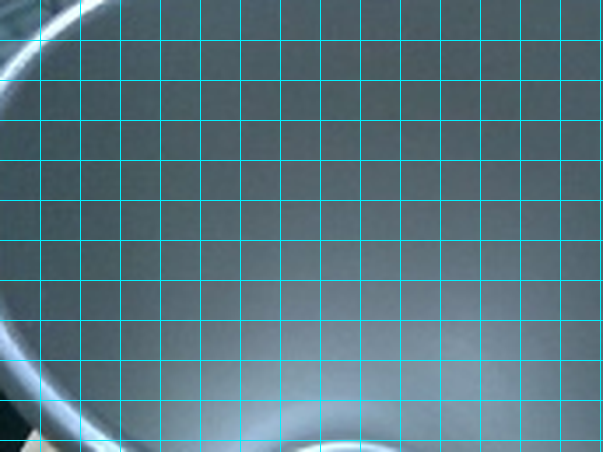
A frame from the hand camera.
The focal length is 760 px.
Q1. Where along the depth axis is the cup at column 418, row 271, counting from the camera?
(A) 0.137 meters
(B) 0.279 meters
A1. (A)

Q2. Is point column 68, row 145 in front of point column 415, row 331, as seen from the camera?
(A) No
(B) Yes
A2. (B)

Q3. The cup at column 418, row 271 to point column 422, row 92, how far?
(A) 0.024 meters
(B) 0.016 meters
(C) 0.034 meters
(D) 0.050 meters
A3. (C)

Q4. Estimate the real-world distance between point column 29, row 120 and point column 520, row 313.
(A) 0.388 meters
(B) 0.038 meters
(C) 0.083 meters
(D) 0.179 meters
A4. (C)

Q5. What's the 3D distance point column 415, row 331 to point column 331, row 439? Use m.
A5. 0.031 meters.

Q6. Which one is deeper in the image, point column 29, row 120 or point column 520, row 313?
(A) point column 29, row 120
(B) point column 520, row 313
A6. (B)

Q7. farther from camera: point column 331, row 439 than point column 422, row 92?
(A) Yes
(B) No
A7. (A)

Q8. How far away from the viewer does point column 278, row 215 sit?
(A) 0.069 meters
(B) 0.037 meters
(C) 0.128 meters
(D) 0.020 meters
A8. (C)

